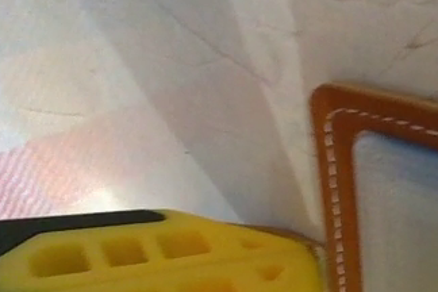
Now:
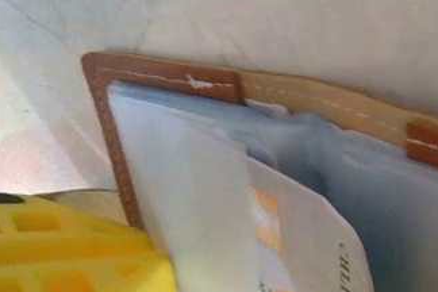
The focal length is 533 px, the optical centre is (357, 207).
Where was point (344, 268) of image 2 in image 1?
out of view
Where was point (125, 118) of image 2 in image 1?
[394, 205]
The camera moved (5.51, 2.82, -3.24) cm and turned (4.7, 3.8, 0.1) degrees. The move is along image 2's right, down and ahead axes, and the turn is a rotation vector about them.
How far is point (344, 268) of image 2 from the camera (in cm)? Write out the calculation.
Match in image 1: out of view, so can't triangulate
Depth ~ 8.5 cm
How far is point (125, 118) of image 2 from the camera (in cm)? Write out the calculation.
Match in image 1: (394, 205)
Lens distortion: small
Without the rotation = (394, 205) rotated by (-4.7, -3.8, -0.1) degrees = (359, 249)
Disparity in x = 359 - 125 = 234 px
Pixels from centre = 359 - 357 = 2 px
Depth = (focal length * move right - pixels from centre * move ahead) / disparity = (533 * 5.51 - 2 * (-3.24)) / 234 = (2936.83 - (-6.48)) / 234 = 2943.31 / 234 = 12.6 cm
